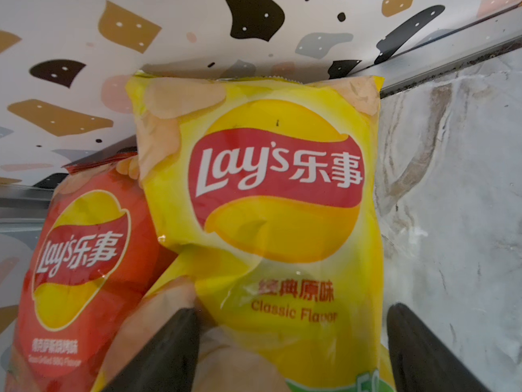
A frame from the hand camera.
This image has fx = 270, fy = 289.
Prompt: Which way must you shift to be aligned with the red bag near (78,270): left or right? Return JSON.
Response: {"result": "left"}

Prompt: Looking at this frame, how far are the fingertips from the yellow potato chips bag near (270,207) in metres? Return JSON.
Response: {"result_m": 0.036}

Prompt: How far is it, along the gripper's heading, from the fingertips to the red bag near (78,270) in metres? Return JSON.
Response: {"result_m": 0.054}

